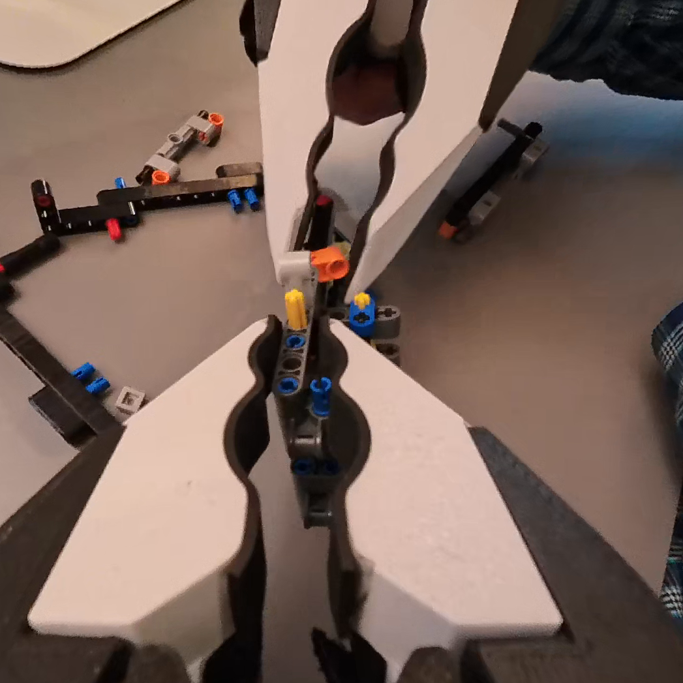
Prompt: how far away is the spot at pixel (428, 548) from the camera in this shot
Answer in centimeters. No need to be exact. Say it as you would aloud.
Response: seven centimetres

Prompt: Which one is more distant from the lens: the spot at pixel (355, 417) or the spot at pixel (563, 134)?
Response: the spot at pixel (563, 134)

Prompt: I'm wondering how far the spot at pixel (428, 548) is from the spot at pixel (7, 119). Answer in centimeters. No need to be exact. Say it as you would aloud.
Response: twenty-seven centimetres

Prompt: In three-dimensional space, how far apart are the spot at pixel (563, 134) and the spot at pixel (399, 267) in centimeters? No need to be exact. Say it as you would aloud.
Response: seventeen centimetres

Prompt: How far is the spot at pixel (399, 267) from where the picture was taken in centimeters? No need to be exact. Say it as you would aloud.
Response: twenty-six centimetres

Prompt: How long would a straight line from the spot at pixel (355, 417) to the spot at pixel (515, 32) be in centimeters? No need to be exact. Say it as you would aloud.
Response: thirteen centimetres

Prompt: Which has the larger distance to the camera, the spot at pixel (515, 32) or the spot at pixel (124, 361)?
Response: the spot at pixel (124, 361)

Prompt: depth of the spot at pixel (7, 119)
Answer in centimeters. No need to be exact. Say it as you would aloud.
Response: twenty-four centimetres

